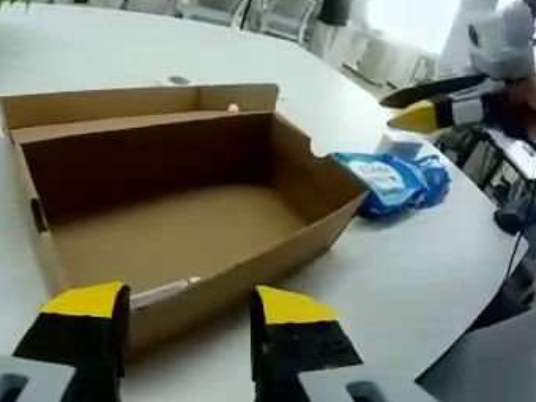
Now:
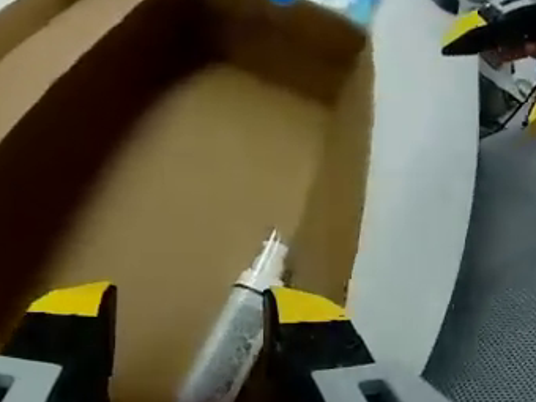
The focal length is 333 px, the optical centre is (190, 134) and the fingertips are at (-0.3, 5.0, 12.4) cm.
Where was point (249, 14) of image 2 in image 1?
[297, 160]
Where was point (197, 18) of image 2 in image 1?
[265, 150]
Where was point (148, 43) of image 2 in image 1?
[223, 145]
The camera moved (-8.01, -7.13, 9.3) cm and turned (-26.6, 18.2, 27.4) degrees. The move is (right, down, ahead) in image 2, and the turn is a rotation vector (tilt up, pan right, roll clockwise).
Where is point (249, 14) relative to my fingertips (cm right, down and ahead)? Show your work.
In image 1: (297, 160)
Lens distortion: small
With the camera's turn undone = (297, 160) rotated by (26.6, -18.2, -27.4) degrees = (156, -25)
Shift in x = 156 − 249 = -93 px
Pixels from centre = 156 − 190 = -34 px
Depth = (focal length × move right − pixels from centre × move ahead) / shift = (333 × (-8.01) − (-34) × 9.3) / (-93) = (-2667.33 − (-316.2)) / (-93) = -2351.13 / (-93) = 25.3 cm
Right of the camera ≈ 4.8 cm
Down from the camera ≈ -9.6 cm
From the fingertips = (right, down, depth) − fingertips = (4.8, -9.6, 25.3) − (-0.3, 5.0, 12.4) = (5.1, -14.6, 12.9) cm
Between the fingers? no
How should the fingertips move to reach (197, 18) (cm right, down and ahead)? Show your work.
In image 1: (265, 150)
Lens distortion: small
With the camera's turn undone = (265, 150) rotated by (26.6, -18.2, -27.4) degrees = (121, -22)
Shift in x = 121 − 197 = -76 px
Pixels from centre = 121 − 190 = -69 px
Depth = (focal length × move right − pixels from centre × move ahead) / shift = (333 × (-8.01) − (-69) × 9.3) / (-76) = (-2667.33 − (-641.7)) / (-76) = -2025.63 / (-76) = 26.7 cm
Right of the camera ≈ 0.6 cm
Down from the camera ≈ -9.7 cm
From the fingertips = (right, down, depth) − fingertips = (0.6, -9.7, 26.7) − (-0.3, 5.0, 12.4) = (0.9, -14.7, 14.3) cm
Between the fingers? no
